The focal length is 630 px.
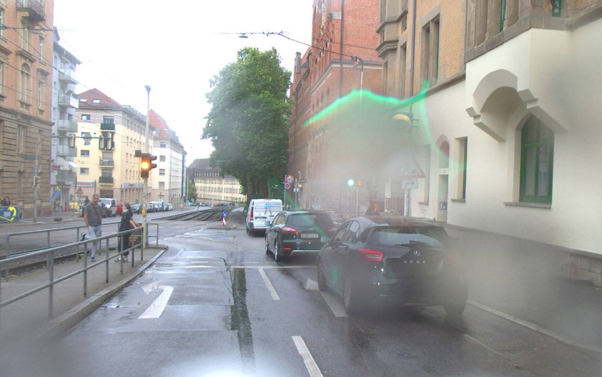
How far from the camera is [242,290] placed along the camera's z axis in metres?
12.1

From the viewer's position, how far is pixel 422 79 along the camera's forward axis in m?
22.8

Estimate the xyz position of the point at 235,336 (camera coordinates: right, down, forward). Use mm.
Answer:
(-799, 1721, 7735)

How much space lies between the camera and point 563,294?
34.0ft

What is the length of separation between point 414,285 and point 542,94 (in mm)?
5240

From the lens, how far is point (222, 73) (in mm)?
75423

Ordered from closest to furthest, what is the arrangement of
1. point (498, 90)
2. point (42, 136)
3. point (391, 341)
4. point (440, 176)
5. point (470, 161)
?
1. point (391, 341)
2. point (498, 90)
3. point (470, 161)
4. point (440, 176)
5. point (42, 136)

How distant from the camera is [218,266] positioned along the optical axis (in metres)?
16.6

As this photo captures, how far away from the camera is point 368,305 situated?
8644 mm

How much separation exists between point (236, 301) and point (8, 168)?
4083 cm

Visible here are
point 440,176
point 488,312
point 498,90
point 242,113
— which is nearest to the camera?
point 488,312

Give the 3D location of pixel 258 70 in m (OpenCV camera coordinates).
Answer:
(-4.92, -13.16, 74.66)

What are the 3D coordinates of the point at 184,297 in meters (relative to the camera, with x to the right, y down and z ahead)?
(-2.04, 1.82, 11.13)

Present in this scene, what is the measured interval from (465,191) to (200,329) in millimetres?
12527

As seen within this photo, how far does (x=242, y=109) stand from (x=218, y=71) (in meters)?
5.14

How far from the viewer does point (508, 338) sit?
7659 millimetres

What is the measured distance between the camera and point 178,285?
1276cm

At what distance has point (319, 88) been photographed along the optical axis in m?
57.6

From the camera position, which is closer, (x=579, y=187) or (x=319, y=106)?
(x=579, y=187)

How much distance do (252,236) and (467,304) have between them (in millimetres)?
23750

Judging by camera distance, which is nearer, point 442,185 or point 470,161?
point 470,161

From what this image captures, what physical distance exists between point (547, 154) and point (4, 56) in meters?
40.8
